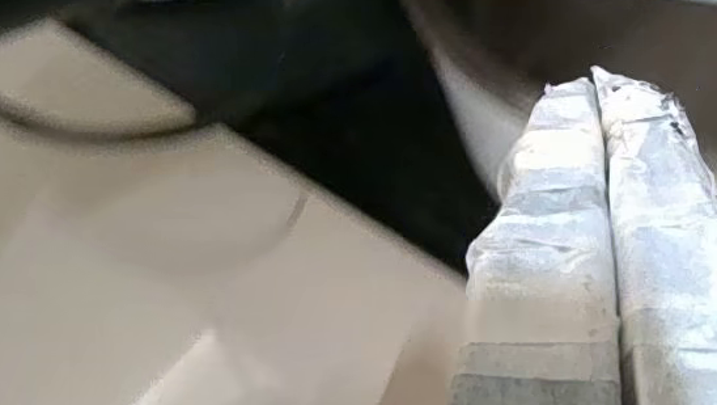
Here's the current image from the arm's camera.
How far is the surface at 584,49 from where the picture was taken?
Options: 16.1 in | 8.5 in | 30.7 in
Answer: 16.1 in
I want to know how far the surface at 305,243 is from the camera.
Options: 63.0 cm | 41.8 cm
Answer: 41.8 cm
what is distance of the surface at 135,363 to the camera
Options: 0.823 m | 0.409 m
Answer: 0.409 m
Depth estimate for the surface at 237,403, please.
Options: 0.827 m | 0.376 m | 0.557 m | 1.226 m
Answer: 0.376 m
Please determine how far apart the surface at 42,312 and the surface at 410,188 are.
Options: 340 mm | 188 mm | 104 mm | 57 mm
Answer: 188 mm
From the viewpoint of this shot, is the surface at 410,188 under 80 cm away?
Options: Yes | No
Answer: Yes
